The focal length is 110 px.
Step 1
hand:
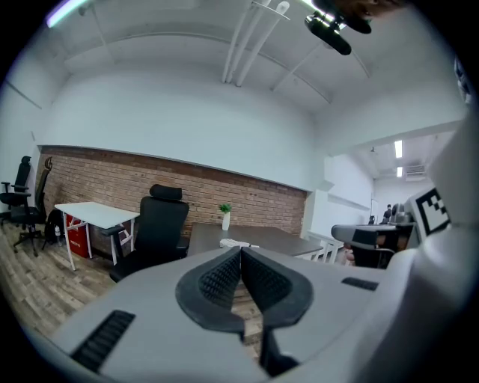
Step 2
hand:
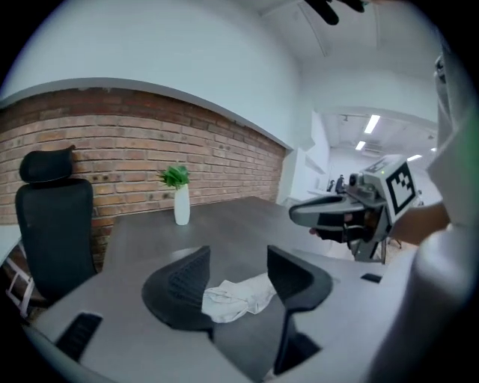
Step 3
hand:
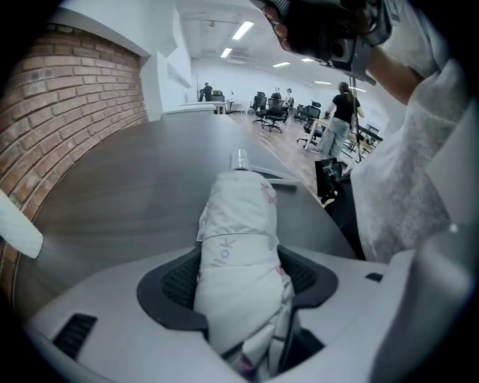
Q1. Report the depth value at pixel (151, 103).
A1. Around 86 cm.

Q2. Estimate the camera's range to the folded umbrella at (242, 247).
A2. Around 7 cm.

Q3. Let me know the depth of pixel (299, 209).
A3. Around 15 cm.

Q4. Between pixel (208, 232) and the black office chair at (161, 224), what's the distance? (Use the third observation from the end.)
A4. Around 49 cm.

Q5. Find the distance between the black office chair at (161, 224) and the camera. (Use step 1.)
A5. Around 97 cm.

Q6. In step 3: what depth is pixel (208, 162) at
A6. Around 23 cm.

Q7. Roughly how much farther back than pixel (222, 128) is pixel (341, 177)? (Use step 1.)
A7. Around 90 cm.

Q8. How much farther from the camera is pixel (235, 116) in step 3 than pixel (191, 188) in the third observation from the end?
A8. 280 cm.

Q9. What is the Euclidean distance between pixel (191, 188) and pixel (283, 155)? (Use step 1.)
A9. Around 137 cm.

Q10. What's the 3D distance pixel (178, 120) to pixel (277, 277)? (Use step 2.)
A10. Around 80 cm.

